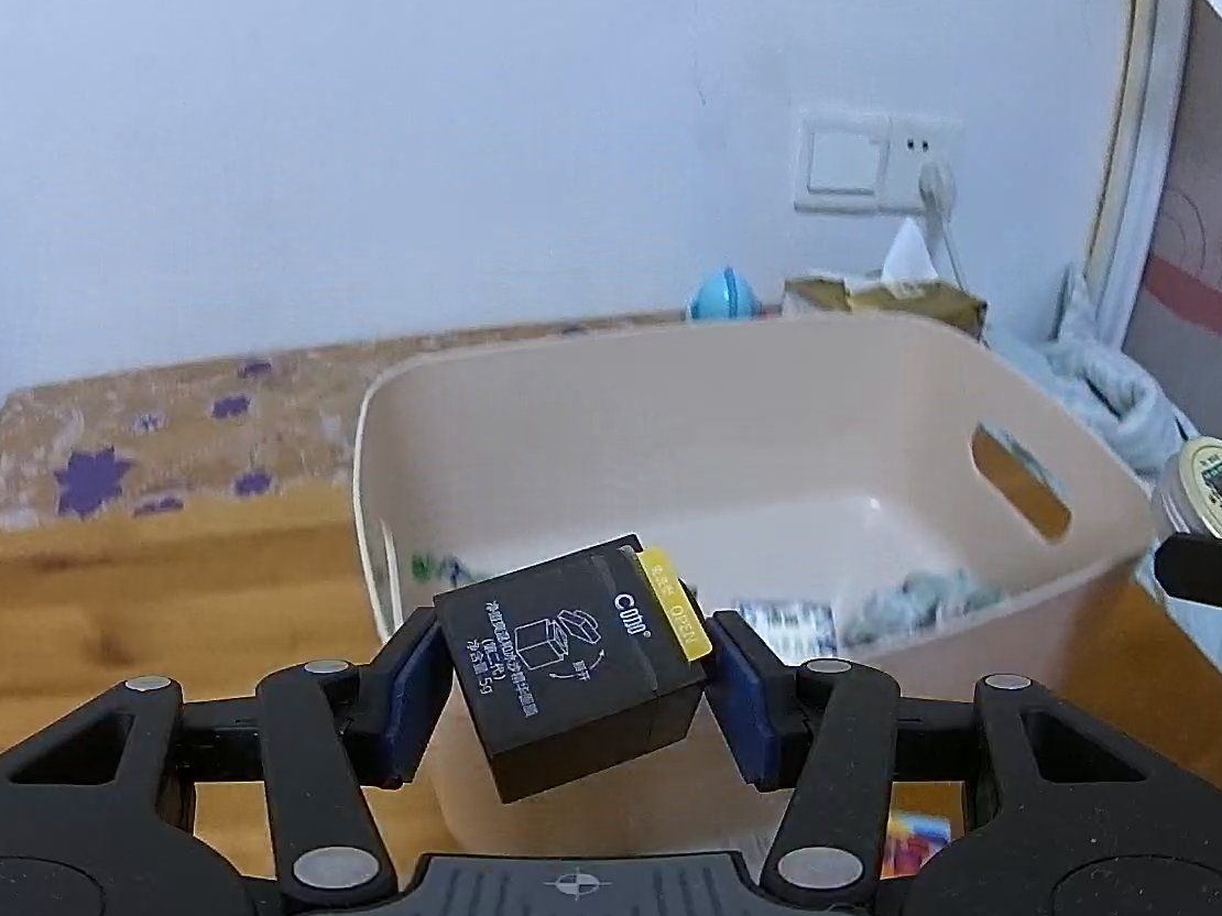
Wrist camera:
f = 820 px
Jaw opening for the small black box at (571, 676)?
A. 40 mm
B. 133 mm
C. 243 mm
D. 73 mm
A. 40 mm
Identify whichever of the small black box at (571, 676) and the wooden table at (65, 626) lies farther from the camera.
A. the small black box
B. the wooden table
B. the wooden table
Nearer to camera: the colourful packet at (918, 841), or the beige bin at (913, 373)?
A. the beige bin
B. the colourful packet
B. the colourful packet
